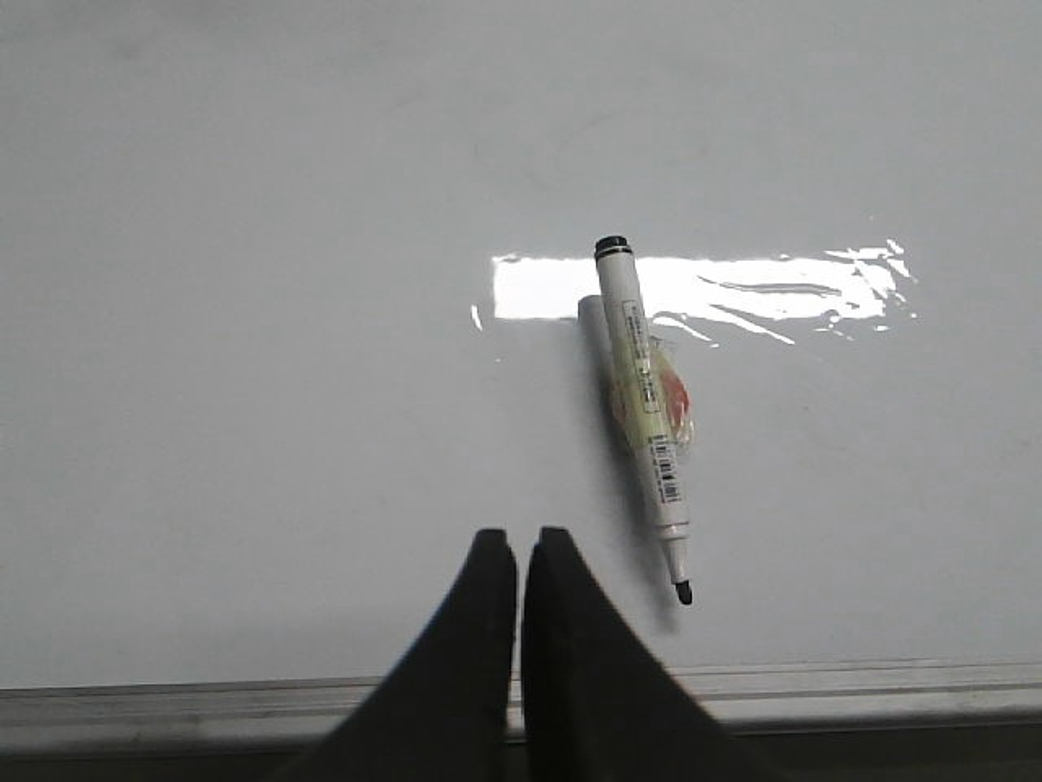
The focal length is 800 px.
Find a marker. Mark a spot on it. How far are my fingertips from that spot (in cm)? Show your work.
Where the fingertips would meet: pixel (519, 586), depth ~ 11.6 cm
Marker: pixel (645, 414), depth ~ 29.1 cm
Ahead = object depth - fingertip depth = 29.1 - 11.6 = 17.5 cm
Right of the fingertips ~ 4.5 cm
Down from the fingertips ~ -1.3 cm
Straight-line distance = sqrt(ahead**2 + right**2 + down**2) = sqrt(17.5**2 + 4.5**2 + (-1.3)**2) = 18.1 cm
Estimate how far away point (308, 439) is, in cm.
30.0
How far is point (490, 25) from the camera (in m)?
0.386
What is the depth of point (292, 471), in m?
0.295
